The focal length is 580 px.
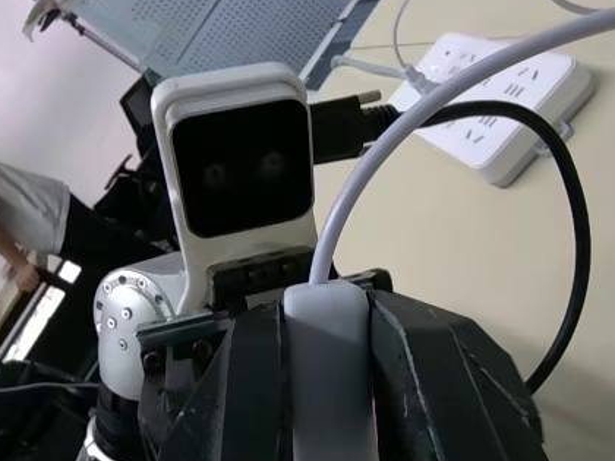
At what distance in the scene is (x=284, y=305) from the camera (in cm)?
9.3

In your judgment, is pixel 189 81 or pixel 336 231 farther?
pixel 189 81

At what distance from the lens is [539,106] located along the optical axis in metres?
0.37

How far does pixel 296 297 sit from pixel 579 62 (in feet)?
1.24

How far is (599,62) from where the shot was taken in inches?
15.25

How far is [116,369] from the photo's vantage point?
0.28 metres

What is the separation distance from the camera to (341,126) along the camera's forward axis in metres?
0.18

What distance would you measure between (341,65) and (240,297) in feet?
2.19

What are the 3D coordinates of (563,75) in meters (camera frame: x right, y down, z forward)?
(0.155, -0.094, 0.368)

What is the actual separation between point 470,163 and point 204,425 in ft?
1.17

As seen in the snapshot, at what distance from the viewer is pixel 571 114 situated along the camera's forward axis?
1.231 ft

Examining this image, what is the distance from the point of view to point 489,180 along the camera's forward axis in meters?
0.40

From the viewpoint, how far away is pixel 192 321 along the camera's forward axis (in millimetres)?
157

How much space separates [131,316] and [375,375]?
20.8cm

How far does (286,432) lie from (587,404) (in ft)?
0.82

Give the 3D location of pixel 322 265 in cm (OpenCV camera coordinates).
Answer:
(0.3, 0.7, 10.8)

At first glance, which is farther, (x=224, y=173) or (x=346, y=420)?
(x=224, y=173)

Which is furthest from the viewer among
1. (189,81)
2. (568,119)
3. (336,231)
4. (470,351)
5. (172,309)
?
(568,119)

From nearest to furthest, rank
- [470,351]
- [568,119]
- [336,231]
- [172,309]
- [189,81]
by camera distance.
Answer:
[470,351]
[336,231]
[189,81]
[172,309]
[568,119]

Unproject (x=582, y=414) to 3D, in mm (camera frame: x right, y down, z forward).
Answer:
(125, 85, 268)

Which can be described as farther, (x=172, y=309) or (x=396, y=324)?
(x=172, y=309)

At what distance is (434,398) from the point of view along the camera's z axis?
0.214ft

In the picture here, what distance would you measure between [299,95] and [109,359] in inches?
7.27
